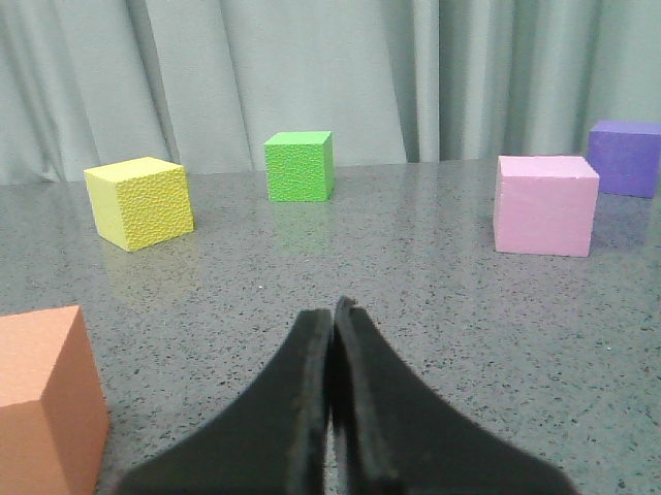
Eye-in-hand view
Would shoving the yellow cube @ [138, 196] rightward bring it closer to the middle of the picture?
Yes
Which arrow key, left or right, moves a cursor on this image from the lilac cube @ [623, 149] toward the orange cube @ [54, 411]?
Left
Along the camera's left-right direction, which way would the orange cube @ [54, 411] have to move to get closer to the lilac cube @ [623, 149]: right or left?
Right
Of the statements the lilac cube @ [623, 149] is nearer or the orange cube @ [54, 411] is nearer, regarding closeness to the lens, which one holds?
The orange cube is nearer
To make the green cube @ [300, 157]'s bounding box enclose the pink cube @ [544, 203] as well, do you extend it on the left or right side?
Right
If the picture were rotated 90 degrees to the right, would the pink cube @ [544, 203] sit below or above the yellow cube @ [138, 196]?
Below
